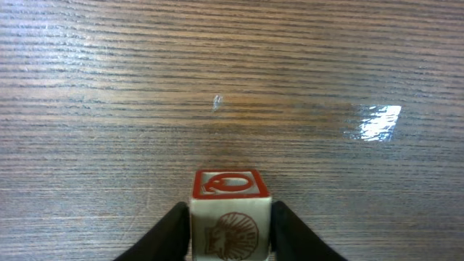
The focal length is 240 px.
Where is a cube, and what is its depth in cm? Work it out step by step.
Position in the image: (230, 196)
Edge pixels: (191, 215), (270, 215)
Apparent span = 270 − 191 = 79 px
Actual span ≈ 2.8 cm
Depth = focal length × actual span / apparent span = 240 × 2.8 / 79 = 8.5 cm
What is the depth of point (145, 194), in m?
0.11
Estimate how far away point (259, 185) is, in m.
0.09
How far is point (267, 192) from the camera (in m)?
0.09
